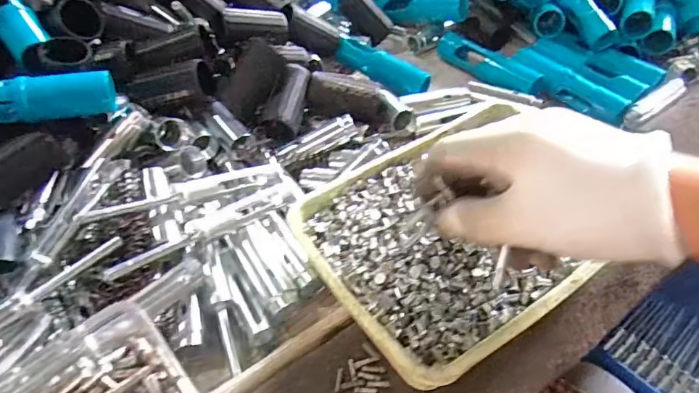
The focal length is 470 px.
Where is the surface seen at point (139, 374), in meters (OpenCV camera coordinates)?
(-0.106, 0.090, 0.238)

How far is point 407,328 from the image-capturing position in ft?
0.81

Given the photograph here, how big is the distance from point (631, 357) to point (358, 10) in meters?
0.53

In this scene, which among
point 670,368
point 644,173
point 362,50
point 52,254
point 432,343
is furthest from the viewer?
point 670,368

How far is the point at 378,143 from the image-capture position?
35.8 cm

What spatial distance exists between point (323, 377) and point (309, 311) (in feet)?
0.18

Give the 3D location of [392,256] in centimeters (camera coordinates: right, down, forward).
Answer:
(2.5, 3.5, 27.8)

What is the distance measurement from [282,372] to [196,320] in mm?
68

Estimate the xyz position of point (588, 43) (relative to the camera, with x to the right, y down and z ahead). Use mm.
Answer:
(248, -158, 489)

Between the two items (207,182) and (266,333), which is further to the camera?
(207,182)

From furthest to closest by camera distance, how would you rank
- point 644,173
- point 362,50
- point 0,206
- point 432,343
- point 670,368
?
1. point 670,368
2. point 362,50
3. point 0,206
4. point 432,343
5. point 644,173

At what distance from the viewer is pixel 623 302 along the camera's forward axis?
327 mm

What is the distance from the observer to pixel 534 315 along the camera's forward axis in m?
0.25

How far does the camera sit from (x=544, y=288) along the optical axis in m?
0.27

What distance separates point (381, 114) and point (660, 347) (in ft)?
1.50

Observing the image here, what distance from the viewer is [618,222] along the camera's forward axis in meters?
0.19

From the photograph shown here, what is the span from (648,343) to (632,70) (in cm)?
33.6

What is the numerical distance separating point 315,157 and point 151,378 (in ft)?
0.70

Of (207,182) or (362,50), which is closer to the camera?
(207,182)

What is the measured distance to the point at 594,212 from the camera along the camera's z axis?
200mm

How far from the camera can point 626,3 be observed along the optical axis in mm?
502

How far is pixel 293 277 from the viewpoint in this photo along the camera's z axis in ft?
1.04

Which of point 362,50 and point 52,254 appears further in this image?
point 362,50
